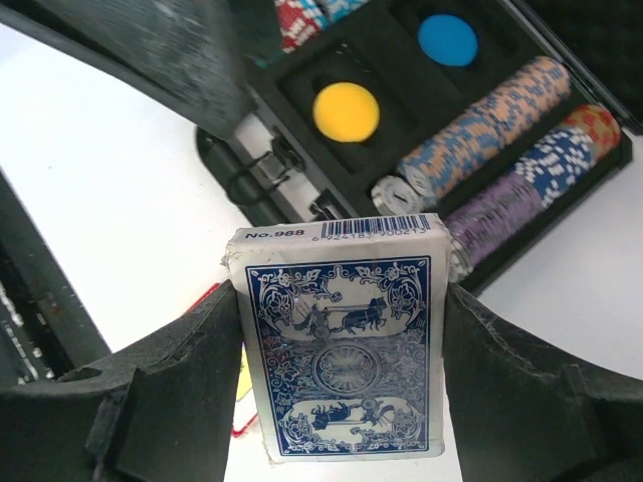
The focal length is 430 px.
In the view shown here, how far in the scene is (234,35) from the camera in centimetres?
10.2

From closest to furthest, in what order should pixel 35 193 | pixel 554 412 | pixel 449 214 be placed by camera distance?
pixel 554 412
pixel 449 214
pixel 35 193

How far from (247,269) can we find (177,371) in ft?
0.164

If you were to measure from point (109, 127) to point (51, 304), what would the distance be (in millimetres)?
146

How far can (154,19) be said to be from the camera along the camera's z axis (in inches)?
3.79

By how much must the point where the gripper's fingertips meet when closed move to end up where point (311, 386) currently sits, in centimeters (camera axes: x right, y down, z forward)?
(-1.2, 3.2, -0.4)

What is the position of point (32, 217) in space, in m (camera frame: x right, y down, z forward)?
(-0.222, -0.018, 0.347)

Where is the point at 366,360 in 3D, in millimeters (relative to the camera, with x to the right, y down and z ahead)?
(15, 39, 139)

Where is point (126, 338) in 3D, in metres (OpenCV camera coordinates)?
(-0.145, 0.073, 0.332)

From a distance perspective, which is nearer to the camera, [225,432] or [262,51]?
[225,432]

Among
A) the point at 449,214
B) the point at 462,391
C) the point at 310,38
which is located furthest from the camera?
the point at 310,38

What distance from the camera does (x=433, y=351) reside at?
0.447 feet

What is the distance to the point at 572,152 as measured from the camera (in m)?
0.293

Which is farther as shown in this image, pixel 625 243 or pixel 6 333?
pixel 625 243

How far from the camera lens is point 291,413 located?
0.152 metres

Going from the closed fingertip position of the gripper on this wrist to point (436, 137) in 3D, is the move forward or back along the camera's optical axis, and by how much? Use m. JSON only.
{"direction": "forward", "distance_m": 0.152}

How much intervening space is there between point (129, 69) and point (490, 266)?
257 millimetres

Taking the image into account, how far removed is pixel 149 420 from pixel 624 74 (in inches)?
15.78

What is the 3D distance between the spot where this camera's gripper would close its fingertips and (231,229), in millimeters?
216

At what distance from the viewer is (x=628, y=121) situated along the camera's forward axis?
0.315 metres

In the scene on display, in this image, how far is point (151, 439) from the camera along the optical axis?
0.071m

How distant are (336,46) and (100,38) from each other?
261mm

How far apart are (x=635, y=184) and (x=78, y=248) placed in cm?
46.7

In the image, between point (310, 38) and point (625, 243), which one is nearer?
point (310, 38)

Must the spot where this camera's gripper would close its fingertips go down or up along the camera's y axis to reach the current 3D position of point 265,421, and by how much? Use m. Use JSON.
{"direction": "down", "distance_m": 0.047}

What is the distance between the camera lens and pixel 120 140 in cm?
36.0

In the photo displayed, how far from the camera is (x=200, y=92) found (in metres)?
0.106
